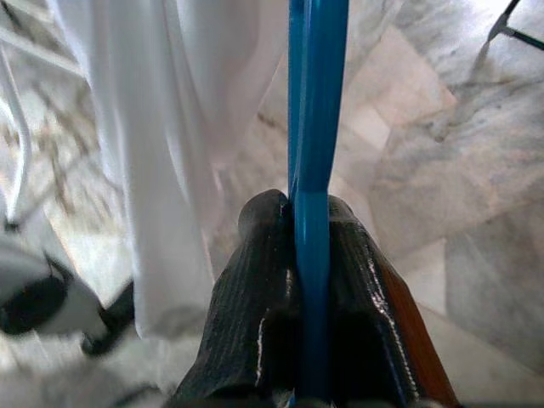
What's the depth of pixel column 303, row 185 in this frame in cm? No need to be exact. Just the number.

6

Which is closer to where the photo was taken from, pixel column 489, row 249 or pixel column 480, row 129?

pixel column 489, row 249

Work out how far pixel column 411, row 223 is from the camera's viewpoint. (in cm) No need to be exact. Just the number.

77

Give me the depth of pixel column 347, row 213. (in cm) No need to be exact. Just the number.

8

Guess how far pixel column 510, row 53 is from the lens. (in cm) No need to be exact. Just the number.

94

